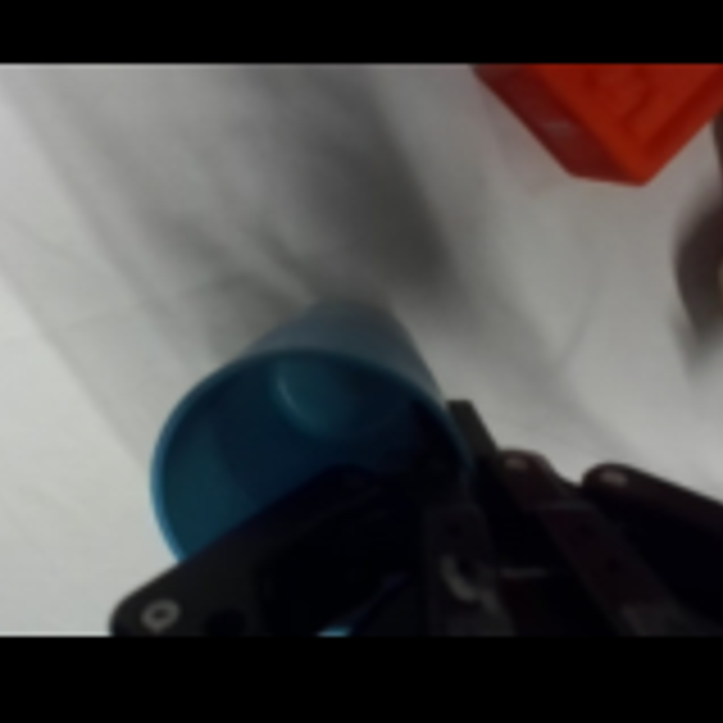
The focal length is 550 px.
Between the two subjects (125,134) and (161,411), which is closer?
(125,134)

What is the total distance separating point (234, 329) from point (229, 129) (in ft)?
0.251

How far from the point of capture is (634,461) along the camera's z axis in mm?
252

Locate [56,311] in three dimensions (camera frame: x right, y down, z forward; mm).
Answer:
(-124, -20, 222)

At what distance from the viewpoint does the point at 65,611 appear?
27.8 cm

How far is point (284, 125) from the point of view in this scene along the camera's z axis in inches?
7.84

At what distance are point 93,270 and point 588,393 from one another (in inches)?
8.34

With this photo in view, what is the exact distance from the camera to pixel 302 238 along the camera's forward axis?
0.213 m

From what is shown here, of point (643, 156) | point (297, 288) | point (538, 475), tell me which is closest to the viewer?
point (538, 475)

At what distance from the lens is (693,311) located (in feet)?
0.745

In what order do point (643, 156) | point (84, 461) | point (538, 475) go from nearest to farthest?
point (538, 475) < point (643, 156) < point (84, 461)

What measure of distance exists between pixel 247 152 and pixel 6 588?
0.244m

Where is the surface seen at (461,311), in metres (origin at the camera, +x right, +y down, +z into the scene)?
(0.041, -0.021, 0.225)

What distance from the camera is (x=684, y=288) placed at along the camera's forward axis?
22.4 cm

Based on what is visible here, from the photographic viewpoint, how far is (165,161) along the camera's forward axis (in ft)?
0.665

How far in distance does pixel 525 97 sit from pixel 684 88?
44 mm

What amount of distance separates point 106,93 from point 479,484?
185mm

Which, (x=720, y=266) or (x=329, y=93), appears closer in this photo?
(x=329, y=93)

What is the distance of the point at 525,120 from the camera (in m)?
0.194

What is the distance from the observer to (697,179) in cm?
20.9

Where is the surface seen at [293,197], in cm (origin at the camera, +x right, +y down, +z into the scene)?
(-2.6, -6.2, 20.8)

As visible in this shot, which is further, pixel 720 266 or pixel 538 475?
pixel 720 266

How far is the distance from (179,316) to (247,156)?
0.227 ft
